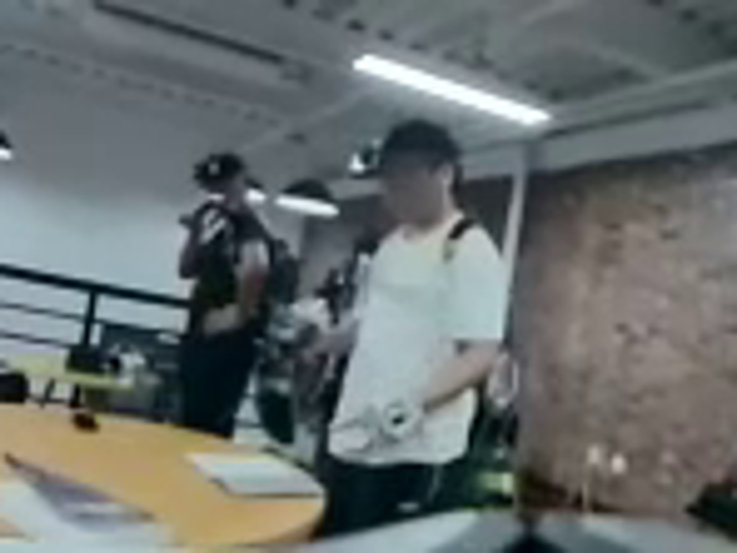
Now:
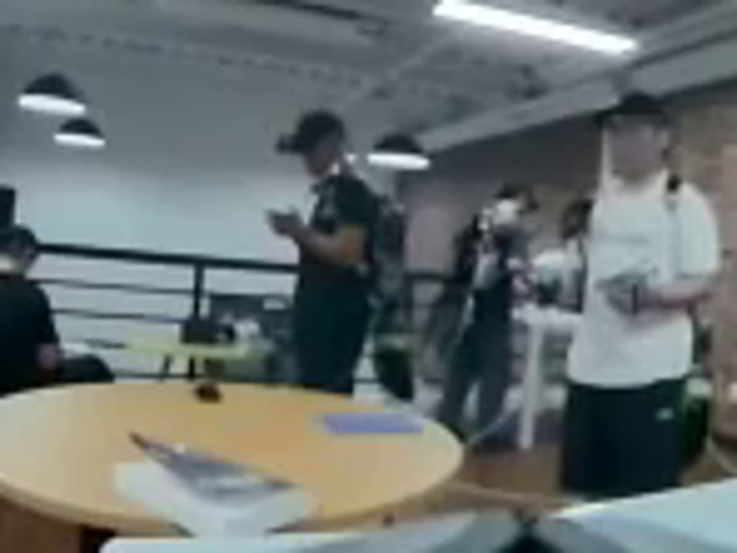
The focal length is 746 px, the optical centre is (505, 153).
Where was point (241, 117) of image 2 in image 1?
[152, 145]
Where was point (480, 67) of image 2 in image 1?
[395, 123]
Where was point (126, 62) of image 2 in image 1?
[45, 77]
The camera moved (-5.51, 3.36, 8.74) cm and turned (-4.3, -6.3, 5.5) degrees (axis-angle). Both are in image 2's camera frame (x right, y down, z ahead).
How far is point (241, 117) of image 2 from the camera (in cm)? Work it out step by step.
Same point in image 1: (152, 145)
Lens distortion: too large to triangulate
Depth by eye: about 475.6 cm
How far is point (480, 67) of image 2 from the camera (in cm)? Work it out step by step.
Same point in image 1: (395, 123)
Lens distortion: small
Without the rotation = (395, 123) rotated by (4.3, 6.3, -5.5) degrees = (472, 74)
Disparity in x = 472 - 480 = -8 px, too small to triangulate
Depth by eye: about 515.2 cm
